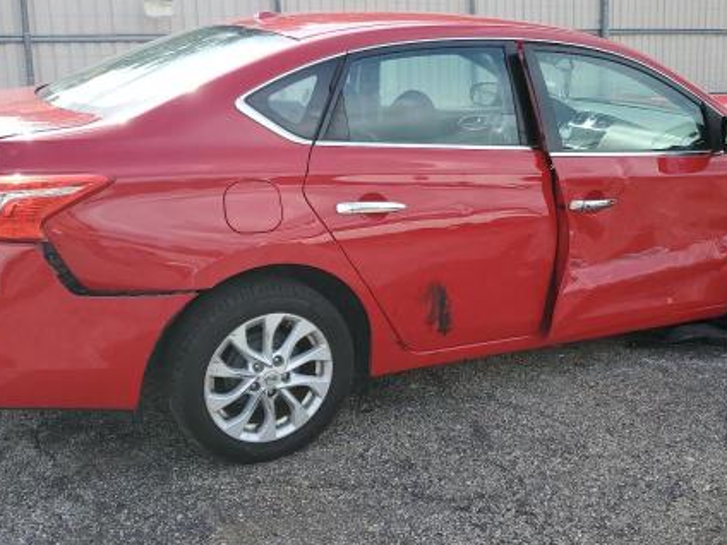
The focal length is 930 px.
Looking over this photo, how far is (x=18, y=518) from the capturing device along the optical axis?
2973 millimetres

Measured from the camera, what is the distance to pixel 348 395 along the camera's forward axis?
144 inches

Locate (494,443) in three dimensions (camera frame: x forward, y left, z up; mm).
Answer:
(3488, -492, -638)

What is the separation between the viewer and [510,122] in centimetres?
357

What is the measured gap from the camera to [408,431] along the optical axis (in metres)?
3.59

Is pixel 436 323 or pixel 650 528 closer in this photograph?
pixel 650 528

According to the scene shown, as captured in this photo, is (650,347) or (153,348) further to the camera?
(650,347)

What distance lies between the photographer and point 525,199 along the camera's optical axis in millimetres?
3527

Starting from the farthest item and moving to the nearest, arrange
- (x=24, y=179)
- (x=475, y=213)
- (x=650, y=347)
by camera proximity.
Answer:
(x=650, y=347) > (x=475, y=213) > (x=24, y=179)

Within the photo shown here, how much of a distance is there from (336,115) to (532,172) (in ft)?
2.69

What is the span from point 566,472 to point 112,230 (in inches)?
69.0

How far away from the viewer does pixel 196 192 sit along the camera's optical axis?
9.69 feet

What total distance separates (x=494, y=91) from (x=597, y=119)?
55cm

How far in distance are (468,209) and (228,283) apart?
3.06 ft

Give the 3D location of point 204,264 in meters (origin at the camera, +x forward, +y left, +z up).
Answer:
(2.97, 0.50, 0.03)

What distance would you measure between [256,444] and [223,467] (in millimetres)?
146

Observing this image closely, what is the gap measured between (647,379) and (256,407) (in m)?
1.82

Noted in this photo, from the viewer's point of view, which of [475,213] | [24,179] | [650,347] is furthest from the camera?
[650,347]

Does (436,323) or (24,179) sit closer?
(24,179)

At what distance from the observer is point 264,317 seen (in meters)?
3.13

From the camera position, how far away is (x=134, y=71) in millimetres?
3583

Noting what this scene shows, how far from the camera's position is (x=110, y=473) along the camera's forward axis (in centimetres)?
325

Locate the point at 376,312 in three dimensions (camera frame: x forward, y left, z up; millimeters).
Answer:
(3350, -47, -144)
